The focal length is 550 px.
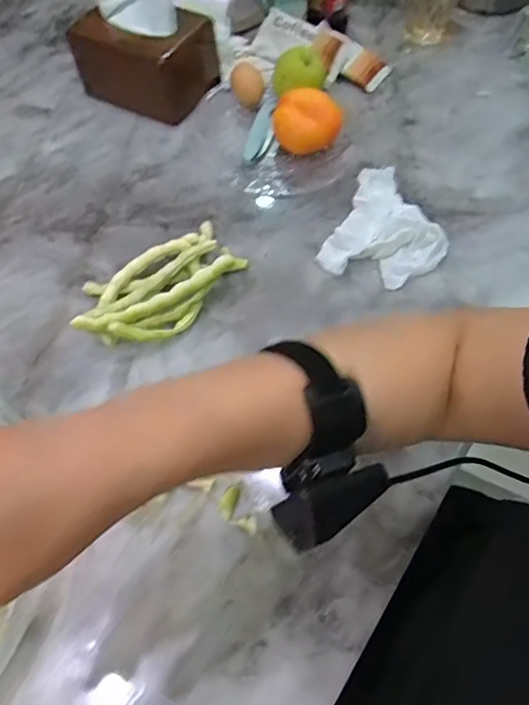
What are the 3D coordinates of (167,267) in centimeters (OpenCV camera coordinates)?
(-9.2, -8.0, 53.9)

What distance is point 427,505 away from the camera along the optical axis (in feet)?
1.422

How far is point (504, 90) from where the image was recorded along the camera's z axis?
28.37 inches

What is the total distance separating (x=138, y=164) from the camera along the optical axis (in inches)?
26.27

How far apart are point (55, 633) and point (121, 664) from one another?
54mm

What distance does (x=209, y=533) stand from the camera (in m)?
0.431

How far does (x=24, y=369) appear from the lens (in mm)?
532

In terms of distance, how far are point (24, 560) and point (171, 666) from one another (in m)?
0.226

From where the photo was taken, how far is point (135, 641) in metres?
0.398

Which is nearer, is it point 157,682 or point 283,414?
point 283,414

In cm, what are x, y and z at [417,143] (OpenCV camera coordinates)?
(19.2, -26.1, 68.0)

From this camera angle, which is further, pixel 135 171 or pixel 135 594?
pixel 135 171

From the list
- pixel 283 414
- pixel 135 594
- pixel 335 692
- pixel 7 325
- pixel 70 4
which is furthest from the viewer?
pixel 70 4

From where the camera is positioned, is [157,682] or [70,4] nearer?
[157,682]

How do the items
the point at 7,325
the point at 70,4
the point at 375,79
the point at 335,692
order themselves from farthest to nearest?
1. the point at 70,4
2. the point at 375,79
3. the point at 7,325
4. the point at 335,692

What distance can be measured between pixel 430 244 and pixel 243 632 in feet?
1.329

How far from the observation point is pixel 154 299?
1.683 feet

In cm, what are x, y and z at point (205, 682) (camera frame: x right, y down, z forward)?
(-4.0, 22.7, 38.3)

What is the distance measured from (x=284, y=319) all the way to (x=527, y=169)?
0.360 meters

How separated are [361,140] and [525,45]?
13.14 inches

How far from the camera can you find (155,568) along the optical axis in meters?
0.421

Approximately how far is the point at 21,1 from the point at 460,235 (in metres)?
0.767

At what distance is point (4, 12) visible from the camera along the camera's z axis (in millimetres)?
877
